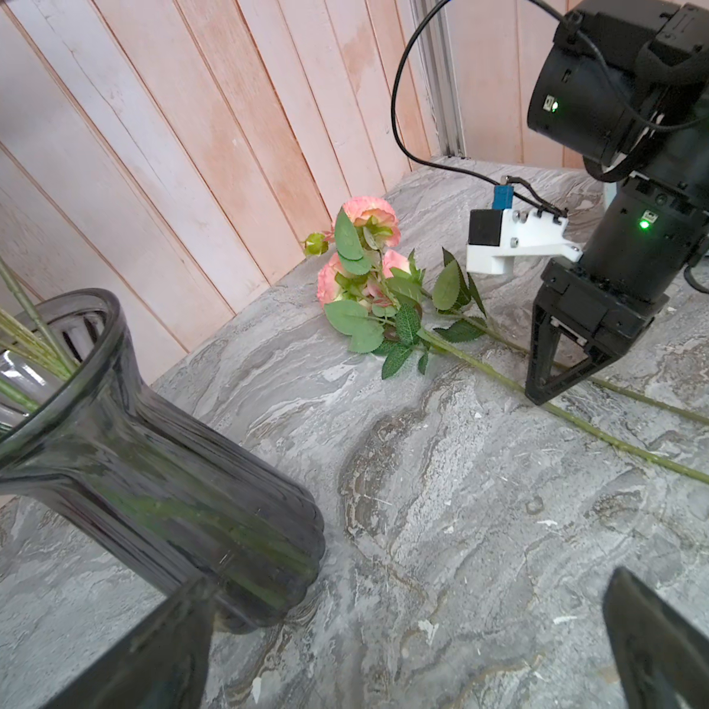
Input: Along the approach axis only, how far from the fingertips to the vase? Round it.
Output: ~0.06 m.
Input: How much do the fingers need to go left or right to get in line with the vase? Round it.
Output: Left: 0.13 m.
